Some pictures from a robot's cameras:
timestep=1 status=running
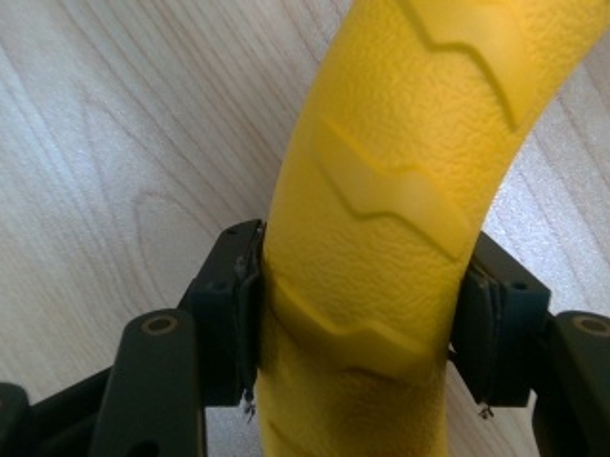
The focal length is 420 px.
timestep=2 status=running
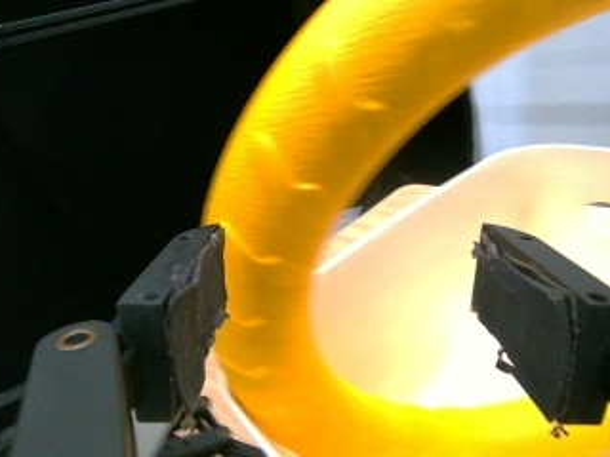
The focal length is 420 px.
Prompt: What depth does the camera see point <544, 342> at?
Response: 75 millimetres

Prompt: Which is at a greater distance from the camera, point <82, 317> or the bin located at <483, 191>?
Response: Point <82, 317>

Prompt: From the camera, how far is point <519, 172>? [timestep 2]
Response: 281 millimetres

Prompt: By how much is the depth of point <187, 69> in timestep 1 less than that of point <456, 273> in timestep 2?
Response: 186 millimetres

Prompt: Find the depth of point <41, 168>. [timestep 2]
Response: 974 millimetres

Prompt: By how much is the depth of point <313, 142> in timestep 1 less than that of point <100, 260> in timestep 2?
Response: 1051 millimetres

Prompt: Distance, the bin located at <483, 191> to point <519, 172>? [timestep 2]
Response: 29 millimetres

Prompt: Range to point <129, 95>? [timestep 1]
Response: 105 millimetres

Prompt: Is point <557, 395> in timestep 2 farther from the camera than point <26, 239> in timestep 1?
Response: Nope

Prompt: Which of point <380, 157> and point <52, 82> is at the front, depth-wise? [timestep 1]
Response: Point <380, 157>

